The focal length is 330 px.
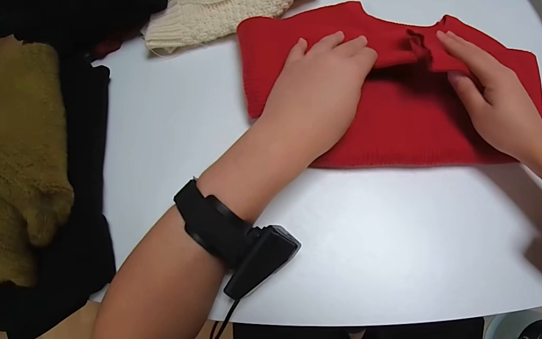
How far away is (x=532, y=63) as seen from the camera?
0.312m

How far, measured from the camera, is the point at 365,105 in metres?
0.318

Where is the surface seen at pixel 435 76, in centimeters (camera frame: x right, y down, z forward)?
(18.6, -11.2, 33.1)

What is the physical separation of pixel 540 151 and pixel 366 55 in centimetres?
18.9

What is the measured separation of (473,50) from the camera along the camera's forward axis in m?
0.273

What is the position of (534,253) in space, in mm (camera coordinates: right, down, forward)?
(285, 90, 260)

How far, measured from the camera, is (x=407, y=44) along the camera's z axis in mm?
320

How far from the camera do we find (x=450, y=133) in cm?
29.5

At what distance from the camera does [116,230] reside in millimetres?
312

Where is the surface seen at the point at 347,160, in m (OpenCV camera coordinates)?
(0.071, -0.008, 0.297)

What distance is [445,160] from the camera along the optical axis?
28.8 cm

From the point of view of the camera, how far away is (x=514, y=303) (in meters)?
0.249

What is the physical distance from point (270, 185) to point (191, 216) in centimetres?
6.5

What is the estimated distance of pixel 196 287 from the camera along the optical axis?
244 mm
